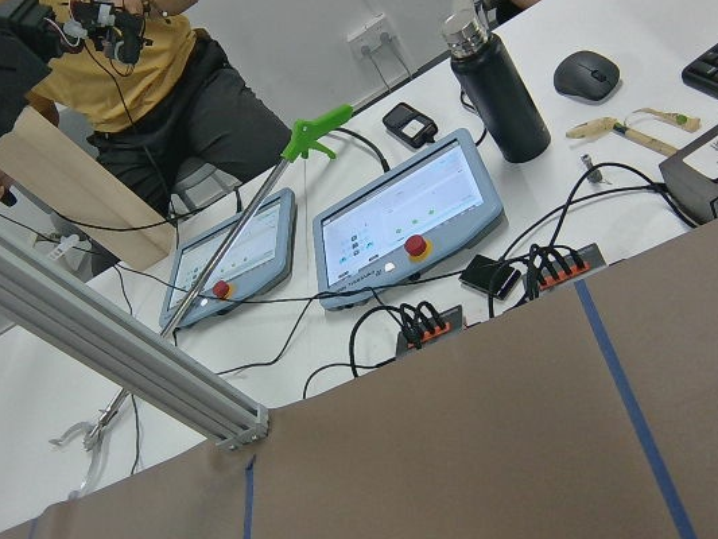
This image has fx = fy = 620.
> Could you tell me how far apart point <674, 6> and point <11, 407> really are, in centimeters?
around 146.0 cm
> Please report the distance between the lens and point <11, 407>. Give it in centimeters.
around 134.2 cm
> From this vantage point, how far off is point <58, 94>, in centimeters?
around 153.5 cm
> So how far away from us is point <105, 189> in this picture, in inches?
around 49.7 in
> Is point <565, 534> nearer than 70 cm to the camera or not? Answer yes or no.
yes
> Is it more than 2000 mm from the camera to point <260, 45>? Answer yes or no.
yes
